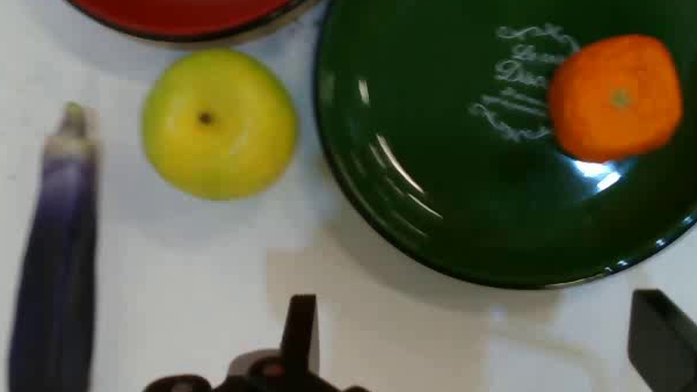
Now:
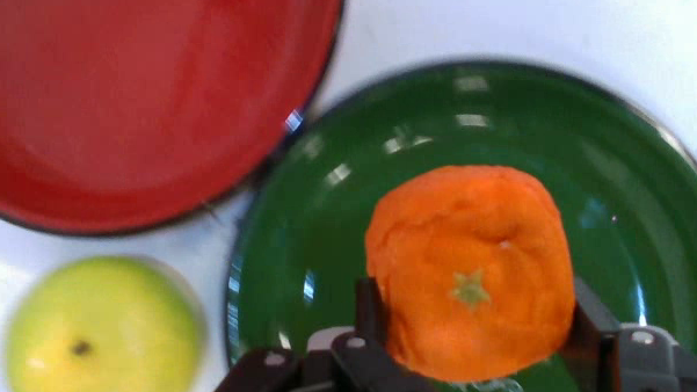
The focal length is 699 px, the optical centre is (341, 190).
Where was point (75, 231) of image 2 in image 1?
[186, 31]
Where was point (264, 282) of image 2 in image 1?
[346, 71]
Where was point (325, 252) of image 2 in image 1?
[397, 43]
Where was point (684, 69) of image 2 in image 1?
out of view
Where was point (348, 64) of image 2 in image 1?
out of view
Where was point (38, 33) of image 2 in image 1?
out of view
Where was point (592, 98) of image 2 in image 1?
out of view
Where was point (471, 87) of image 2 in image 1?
out of view
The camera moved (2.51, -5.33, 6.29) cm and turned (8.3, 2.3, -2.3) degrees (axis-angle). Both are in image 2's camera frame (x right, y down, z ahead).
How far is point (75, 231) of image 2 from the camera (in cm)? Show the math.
Same point in image 1: (186, 31)
Lens distortion: small
Without the rotation = (186, 31) rotated by (-8.3, -2.3, 2.3) degrees = (165, 127)
Shift in y = 127 - 231 = -104 px
Pixels from centre = 127 - 190 = -63 px
Depth = (focal length * move down - pixels from centre * move ahead) / shift = (699 * (-5.33) - (-63) * 6.29) / (-104) = (-3725.67 - (-396.27)) / (-104) = -3329.4 / (-104) = 32.0 cm
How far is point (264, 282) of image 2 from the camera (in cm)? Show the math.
Same point in image 1: (346, 71)
Lens distortion: small
Without the rotation = (346, 71) rotated by (-8.3, -2.3, 2.3) degrees = (321, 173)
Shift in y = 173 - 282 = -109 px
Pixels from centre = 173 - 190 = -17 px
Depth = (focal length * move down - pixels from centre * move ahead) / shift = (699 * (-5.33) - (-17) * 6.29) / (-109) = (-3725.67 - (-106.93)) / (-109) = -3618.74 / (-109) = 33.2 cm
